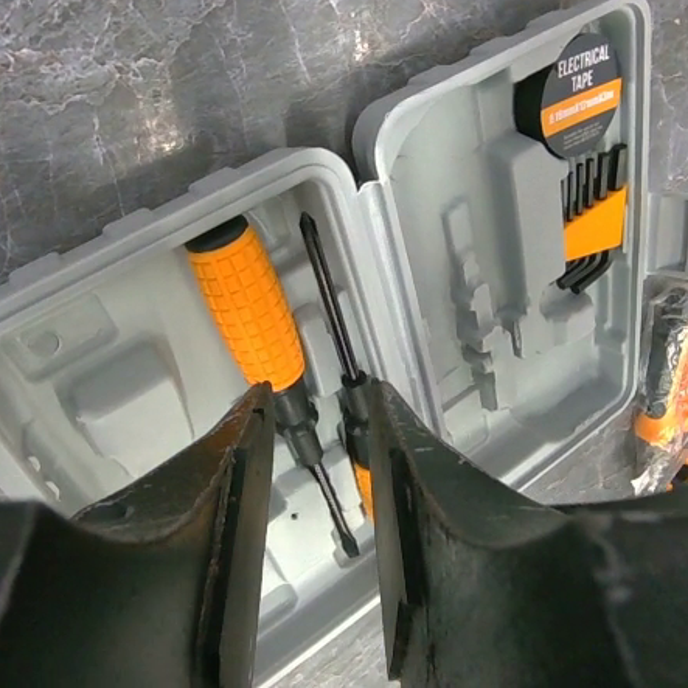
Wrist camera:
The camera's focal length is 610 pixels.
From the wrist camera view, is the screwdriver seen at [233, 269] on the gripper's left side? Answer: yes
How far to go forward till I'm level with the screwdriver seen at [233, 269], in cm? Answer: The screwdriver seen at [233, 269] is 3.7 cm ahead.
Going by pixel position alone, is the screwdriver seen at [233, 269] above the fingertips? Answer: Yes.
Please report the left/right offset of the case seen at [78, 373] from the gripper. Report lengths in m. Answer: 0.071 m left, roughly.
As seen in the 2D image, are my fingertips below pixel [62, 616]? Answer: No.
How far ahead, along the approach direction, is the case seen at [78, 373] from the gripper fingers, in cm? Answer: 2.2 cm.
